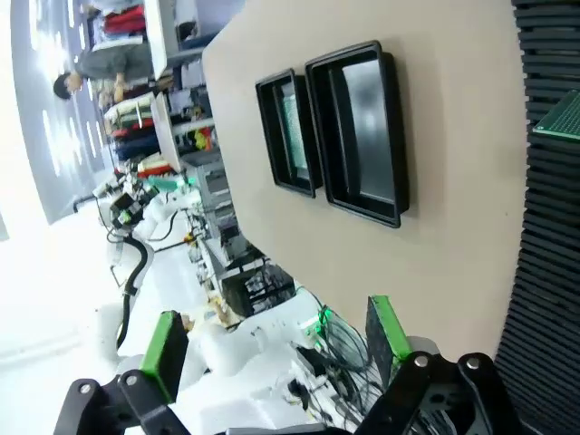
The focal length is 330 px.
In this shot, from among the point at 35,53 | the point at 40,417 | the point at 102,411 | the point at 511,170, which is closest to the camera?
the point at 102,411

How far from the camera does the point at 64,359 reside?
345.5 cm

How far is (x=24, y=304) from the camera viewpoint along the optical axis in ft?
10.452

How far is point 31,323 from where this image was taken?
3.265m

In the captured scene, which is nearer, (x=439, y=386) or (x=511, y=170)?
(x=439, y=386)

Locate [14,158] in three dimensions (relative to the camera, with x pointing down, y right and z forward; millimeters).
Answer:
(-777, -3278, 2827)

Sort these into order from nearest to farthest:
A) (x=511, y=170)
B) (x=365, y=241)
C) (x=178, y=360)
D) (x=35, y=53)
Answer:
(x=178, y=360), (x=511, y=170), (x=365, y=241), (x=35, y=53)

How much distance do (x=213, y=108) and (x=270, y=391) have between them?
3.649 feet

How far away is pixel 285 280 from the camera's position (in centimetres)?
349.4

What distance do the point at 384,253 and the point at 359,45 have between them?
25.4 centimetres

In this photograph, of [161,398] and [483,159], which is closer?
[161,398]

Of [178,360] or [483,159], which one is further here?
[483,159]

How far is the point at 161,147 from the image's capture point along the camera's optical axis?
277.2 centimetres

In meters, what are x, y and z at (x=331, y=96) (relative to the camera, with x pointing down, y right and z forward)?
(-0.162, 0.051, 0.395)

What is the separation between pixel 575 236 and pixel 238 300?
3.018 metres

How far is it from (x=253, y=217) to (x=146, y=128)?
3.324m

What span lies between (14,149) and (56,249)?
4.518 ft

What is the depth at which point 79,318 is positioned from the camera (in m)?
3.660

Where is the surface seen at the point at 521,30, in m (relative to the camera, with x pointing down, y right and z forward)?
(-0.130, 0.154, 0.152)

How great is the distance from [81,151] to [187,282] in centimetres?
475.7

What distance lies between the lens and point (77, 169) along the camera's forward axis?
5053 millimetres

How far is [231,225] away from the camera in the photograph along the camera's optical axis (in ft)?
8.591

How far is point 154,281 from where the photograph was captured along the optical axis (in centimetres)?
258.3
